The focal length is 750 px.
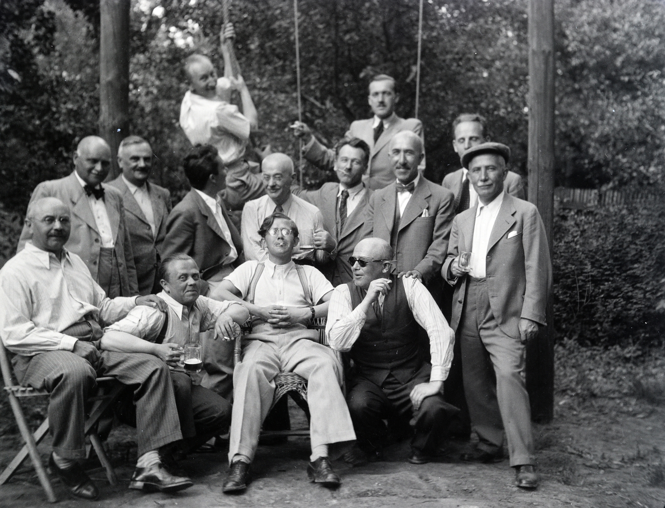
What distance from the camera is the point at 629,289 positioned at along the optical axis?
9.30 meters

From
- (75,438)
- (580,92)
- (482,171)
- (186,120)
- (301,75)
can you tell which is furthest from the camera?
(580,92)

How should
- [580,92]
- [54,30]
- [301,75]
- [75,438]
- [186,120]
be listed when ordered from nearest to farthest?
[75,438] < [186,120] < [54,30] < [301,75] < [580,92]

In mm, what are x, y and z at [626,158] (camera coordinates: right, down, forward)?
(5437, -1760, 13930)

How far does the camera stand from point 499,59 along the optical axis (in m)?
13.2

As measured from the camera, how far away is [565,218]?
10.8 metres

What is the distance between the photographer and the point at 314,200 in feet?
19.9

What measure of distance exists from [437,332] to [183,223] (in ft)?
6.77

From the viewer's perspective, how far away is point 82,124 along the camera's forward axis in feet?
34.0

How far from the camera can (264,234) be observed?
16.9 ft

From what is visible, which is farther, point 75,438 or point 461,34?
point 461,34

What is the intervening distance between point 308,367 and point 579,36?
11.4 metres

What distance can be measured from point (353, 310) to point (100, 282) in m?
1.97

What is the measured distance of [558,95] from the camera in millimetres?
14422

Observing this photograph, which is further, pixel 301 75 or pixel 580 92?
pixel 580 92

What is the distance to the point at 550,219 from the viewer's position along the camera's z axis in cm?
645

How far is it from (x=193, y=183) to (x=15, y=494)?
8.26 ft

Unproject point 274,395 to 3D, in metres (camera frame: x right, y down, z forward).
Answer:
(-0.37, 0.90, 4.79)

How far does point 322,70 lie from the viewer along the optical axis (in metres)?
12.7

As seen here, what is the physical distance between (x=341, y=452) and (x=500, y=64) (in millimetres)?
10098

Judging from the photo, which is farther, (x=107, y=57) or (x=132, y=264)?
(x=107, y=57)

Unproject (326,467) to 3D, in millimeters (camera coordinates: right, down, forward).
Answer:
(-34, 1281, 4527)

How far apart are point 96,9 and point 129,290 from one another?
19.6 ft
